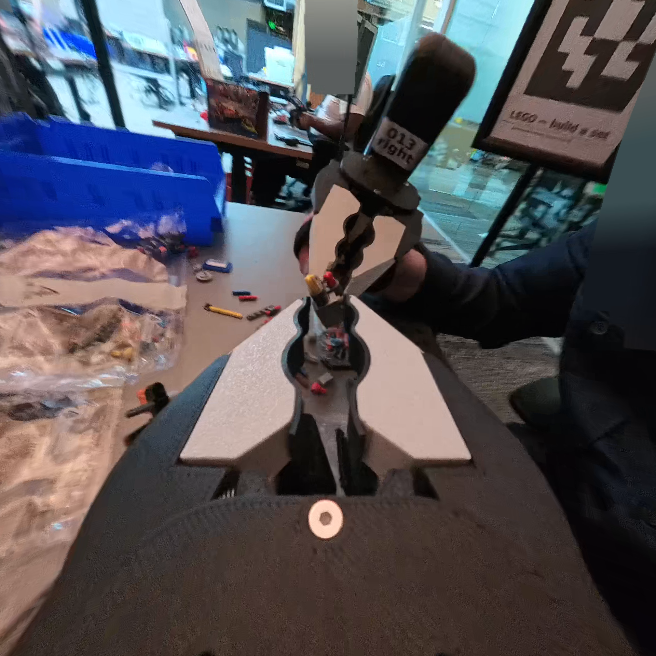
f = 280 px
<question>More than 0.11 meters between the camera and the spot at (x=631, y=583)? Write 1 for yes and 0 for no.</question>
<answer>1</answer>
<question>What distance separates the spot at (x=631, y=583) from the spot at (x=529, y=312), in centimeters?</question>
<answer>27.0 centimeters</answer>
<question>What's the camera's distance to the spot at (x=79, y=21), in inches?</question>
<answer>98.5 inches</answer>
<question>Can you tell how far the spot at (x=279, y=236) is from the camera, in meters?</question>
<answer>0.510 meters</answer>
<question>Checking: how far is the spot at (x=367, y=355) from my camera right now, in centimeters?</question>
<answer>9.4 centimeters</answer>
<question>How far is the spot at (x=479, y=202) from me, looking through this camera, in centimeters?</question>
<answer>393.5 centimeters</answer>
